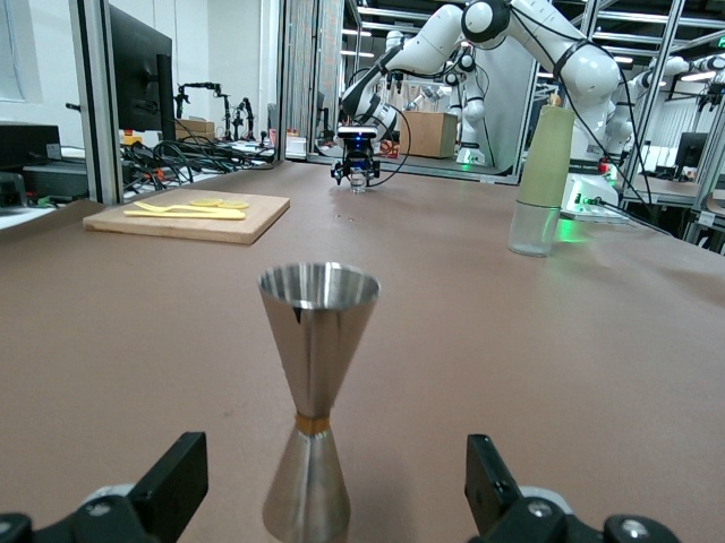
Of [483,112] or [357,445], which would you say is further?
[483,112]

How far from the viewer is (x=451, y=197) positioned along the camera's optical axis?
1311 mm

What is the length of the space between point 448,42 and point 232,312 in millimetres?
1074

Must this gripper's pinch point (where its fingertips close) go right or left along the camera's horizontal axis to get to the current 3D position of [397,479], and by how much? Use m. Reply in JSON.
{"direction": "right", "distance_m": 0.027}

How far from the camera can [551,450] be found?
267 millimetres

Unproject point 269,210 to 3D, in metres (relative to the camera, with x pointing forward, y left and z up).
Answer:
(0.780, 0.173, 0.116)

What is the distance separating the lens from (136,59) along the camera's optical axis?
1.28 meters

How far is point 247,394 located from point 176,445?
0.16m

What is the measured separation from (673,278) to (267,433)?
67.7 centimetres

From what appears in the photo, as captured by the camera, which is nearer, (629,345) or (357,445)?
(357,445)

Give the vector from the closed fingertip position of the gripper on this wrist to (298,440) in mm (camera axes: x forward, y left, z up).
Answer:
(29, 20, -10)

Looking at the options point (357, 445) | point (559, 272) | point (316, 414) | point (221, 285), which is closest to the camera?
point (316, 414)

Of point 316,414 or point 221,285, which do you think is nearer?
point 316,414

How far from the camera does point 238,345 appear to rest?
13.91 inches

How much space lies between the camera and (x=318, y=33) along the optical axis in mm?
2320

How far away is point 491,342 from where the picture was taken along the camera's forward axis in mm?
402

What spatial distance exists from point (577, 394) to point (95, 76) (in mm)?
786

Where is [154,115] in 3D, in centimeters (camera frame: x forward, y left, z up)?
(144.3, 70.3, 53.2)

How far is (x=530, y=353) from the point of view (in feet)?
1.27

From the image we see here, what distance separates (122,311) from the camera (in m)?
0.39

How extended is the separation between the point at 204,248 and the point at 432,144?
307.7 centimetres

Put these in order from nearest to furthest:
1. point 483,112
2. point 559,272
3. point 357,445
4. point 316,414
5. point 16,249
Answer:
point 316,414 < point 357,445 < point 16,249 < point 559,272 < point 483,112

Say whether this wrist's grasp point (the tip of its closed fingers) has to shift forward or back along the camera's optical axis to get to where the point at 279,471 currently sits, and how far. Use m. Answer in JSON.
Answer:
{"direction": "forward", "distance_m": 0.041}

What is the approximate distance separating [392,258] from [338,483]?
17.65 inches

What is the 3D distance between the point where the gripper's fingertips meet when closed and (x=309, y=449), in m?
0.03

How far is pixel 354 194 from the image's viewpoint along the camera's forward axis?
1194 millimetres

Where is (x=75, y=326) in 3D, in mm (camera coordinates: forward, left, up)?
(356, 238, -41)
